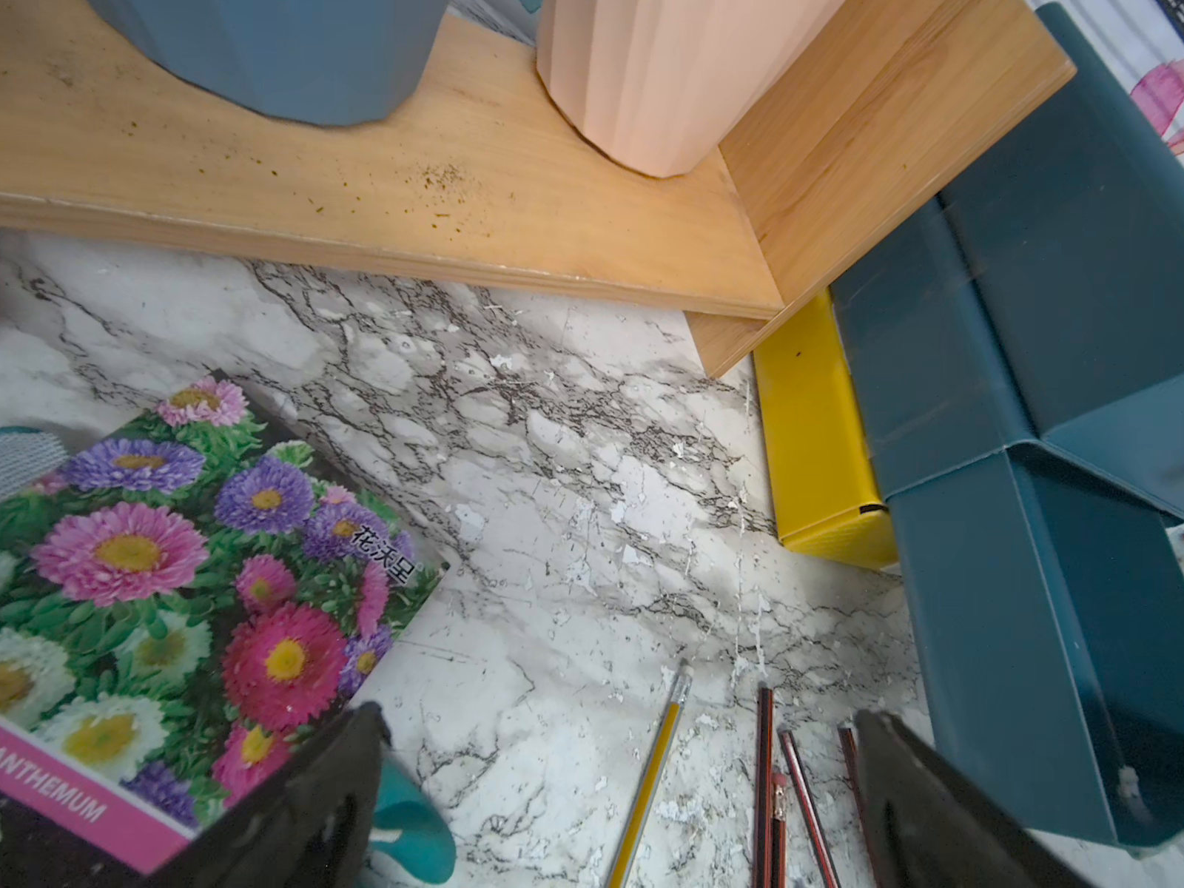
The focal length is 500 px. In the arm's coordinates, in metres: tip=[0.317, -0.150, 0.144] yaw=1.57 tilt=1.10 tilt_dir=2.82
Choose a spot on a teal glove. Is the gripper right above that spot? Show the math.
Teal glove: pixel (414, 829)
Where the gripper would land: (440, 752)
Gap right in the picture ≈ -0.009 m
Gap up in the picture ≈ -0.022 m
Picture right, in the arm's axes = (cos(yaw), sin(yaw)) = (cos(1.57), sin(1.57)) = (0.001, 1.000)
Picture up, in the arm's axes = (-sin(yaw), cos(yaw)) = (-1.000, 0.001)
Move = gap right × picture right + gap up × picture up = -0.009 × (0.001, 1.000) + (-0.022) × (-1.000, 0.001) = (0.022, -0.009) m
Goal = tip + move = (0.317, -0.150) + (0.022, -0.009) = (0.339, -0.159) m
Distance to move = √(0.022² + (-0.009)²) = 0.024 m
Lined up (within 0.02 m)? 0.024 ≥ 0.02, so no
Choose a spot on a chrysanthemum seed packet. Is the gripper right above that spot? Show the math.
Chrysanthemum seed packet: pixel (129, 584)
Where the gripper would land: (440, 752)
Gap right in the picture ≈ -0.104 m
Gap up in the picture ≈ 0.040 m
Picture right, in the arm's axes = (cos(yaw), sin(yaw)) = (cos(1.57), sin(1.57)) = (0.001, 1.000)
Picture up, in the arm's axes = (-sin(yaw), cos(yaw)) = (-1.000, 0.001)
Move = gap right × picture right + gap up × picture up = -0.104 × (0.001, 1.000) + 0.040 × (-1.000, 0.001) = (-0.040, -0.104) m
Goal = tip + move = (0.317, -0.150) + (-0.040, -0.104) = (0.277, -0.254) m
Distance to move = √((-0.040)² + (-0.104)²) = 0.111 m
Lined up (within 0.02 m)? 0.111 ≥ 0.02, so no
